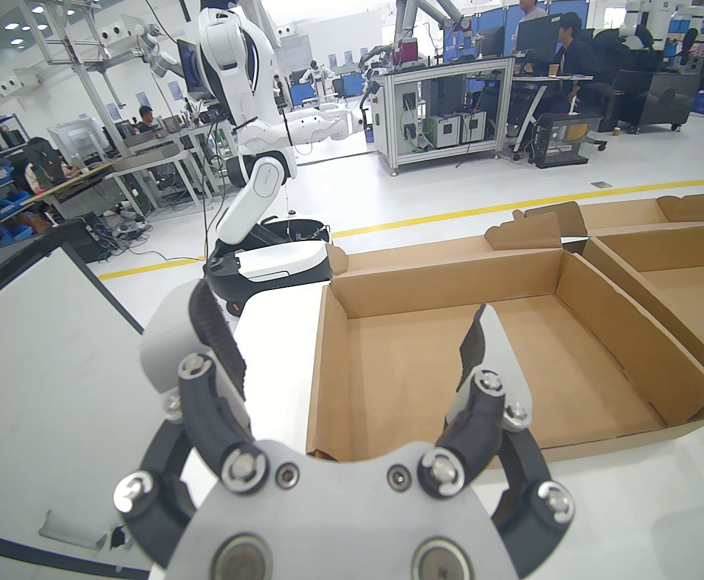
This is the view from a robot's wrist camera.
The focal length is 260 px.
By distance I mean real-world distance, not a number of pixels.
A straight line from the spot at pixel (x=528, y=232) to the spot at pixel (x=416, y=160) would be 9.5 feet long.
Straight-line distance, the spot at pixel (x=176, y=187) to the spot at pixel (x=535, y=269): 15.0 feet.
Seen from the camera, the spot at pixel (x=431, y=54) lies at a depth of 10.0 feet.
